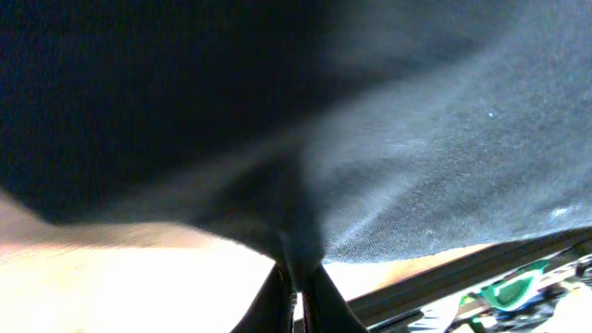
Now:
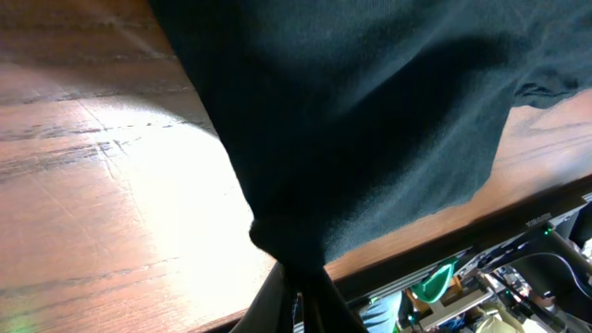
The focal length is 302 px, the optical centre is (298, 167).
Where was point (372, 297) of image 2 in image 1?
[423, 308]
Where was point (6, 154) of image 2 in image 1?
out of view
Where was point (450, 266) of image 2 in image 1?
[537, 272]
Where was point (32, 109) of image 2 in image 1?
out of view
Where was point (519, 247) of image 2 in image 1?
out of view
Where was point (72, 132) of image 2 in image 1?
out of view
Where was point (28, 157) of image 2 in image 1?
out of view
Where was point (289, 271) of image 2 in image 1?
on the gripper
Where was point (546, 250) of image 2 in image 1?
out of view
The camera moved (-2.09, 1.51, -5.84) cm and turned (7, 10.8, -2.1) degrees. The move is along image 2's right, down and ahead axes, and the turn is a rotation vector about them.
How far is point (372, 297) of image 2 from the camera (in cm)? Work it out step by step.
In image 1: (423, 308)
Lens distortion: small
With the camera's turn undone = (423, 308) rotated by (-7, -10.8, 2.1) degrees = (361, 350)
Disparity in y = 350 - 297 = 53 px
Pixels from centre = 350 - 167 = 183 px
Depth = (focal length · move down - pixels from centre · move ahead) / disparity = (302 · 1.51 - 183 · (-5.84)) / 53 = (456.02 - (-1068.72)) / 53 = 1524.74 / 53 = 28.8 cm
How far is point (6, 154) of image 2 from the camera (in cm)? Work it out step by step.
In image 1: out of view, so can't triangulate
Depth ≈ 7.0 cm
